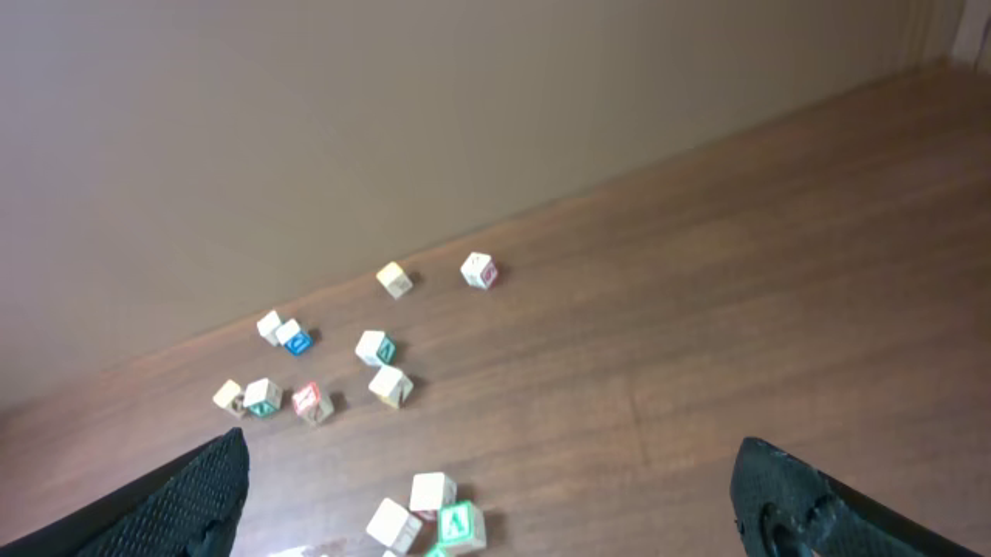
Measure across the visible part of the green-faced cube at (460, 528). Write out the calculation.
True size ≈ 3.6 cm
Edges: (438, 528), (483, 528)
Apparent size = 483 − 438 = 45 px
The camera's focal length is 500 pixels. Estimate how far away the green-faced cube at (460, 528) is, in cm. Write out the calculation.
Depth = focal length × true size / apparent size = 500 × 3.6 / 45 = 40.0 cm
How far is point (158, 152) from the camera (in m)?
0.578
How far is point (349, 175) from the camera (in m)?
0.626
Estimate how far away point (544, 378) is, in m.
0.499
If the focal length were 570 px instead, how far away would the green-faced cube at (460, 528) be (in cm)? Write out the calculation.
Depth = focal length × true size / apparent size = 570 × 3.6 / 45 = 45.6 cm
